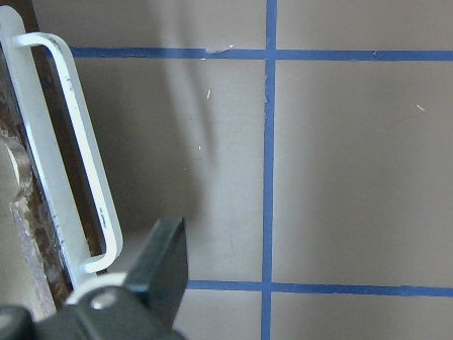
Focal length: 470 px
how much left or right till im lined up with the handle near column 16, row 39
For the fingers to line up with the handle near column 16, row 39, the hand should shift 19.3 centimeters to the left.
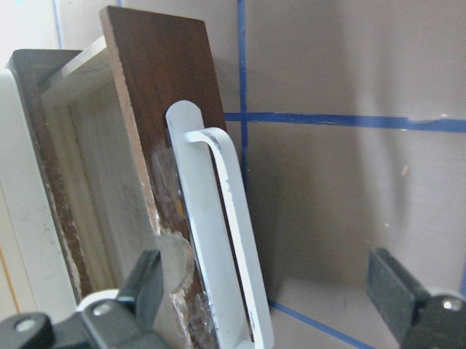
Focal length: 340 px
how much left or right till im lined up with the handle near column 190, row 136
For the fingers to line up with the handle near column 190, row 136, the hand should shift 4.4 centimeters to the left.
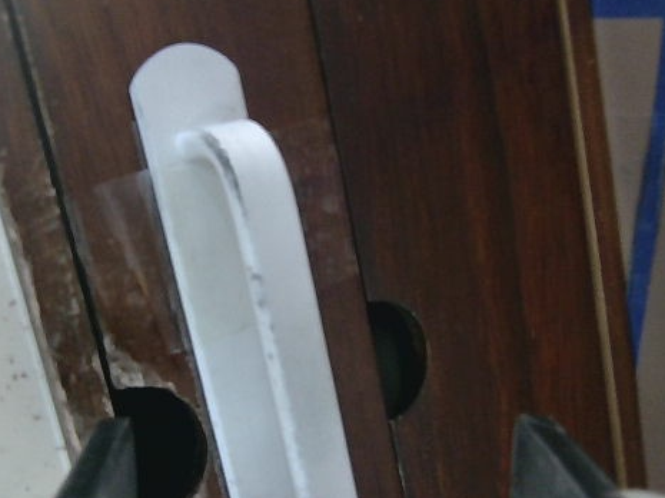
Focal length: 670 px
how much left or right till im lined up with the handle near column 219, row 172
For the fingers to line up with the handle, the hand should shift 2.3 centimeters to the left.
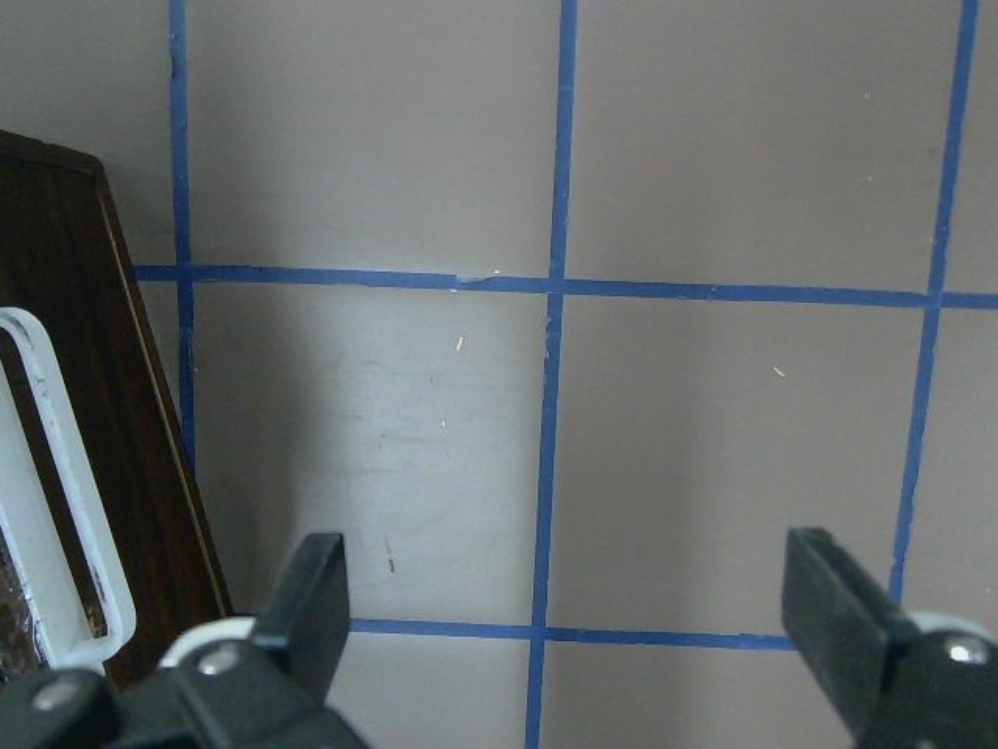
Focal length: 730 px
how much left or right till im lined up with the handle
For the fingers to line up with the handle, the hand should shift 21.4 centimeters to the left.
